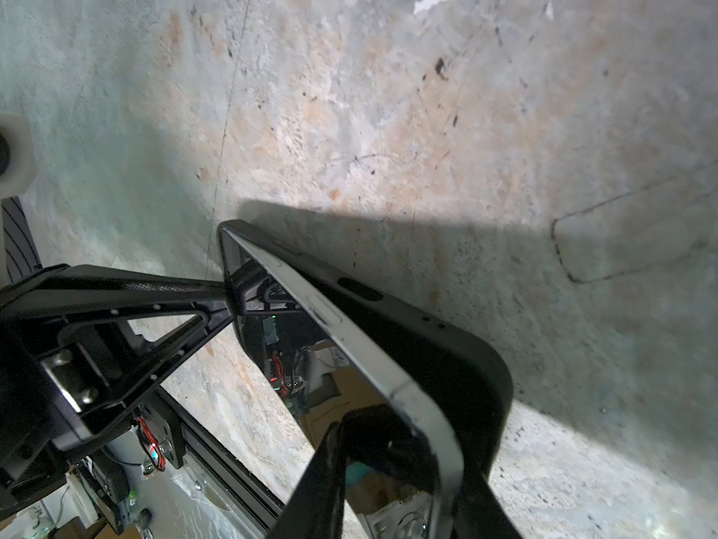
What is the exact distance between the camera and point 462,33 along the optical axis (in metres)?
0.080

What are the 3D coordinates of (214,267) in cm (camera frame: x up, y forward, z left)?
(0.1, 19.8, 8.8)

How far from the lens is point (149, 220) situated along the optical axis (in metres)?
0.235

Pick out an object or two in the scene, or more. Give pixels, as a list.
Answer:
- case [441, 340]

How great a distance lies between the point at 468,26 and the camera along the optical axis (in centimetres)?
7.8

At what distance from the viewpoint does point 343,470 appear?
8.2 centimetres

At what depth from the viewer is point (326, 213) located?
12.9 centimetres

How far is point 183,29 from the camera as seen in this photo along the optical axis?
15.2 cm

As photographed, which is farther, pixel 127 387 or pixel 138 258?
pixel 138 258

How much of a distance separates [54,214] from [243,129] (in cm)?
36.8

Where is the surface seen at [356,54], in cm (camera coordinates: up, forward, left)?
(6.7, 10.1, 0.0)

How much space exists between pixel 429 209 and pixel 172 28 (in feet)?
0.512

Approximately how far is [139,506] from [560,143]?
802mm

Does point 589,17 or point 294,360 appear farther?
point 294,360

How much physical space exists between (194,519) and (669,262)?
507 mm

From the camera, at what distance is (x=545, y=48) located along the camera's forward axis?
69 millimetres

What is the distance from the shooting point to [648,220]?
0.217 ft

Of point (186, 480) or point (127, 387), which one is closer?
point (127, 387)
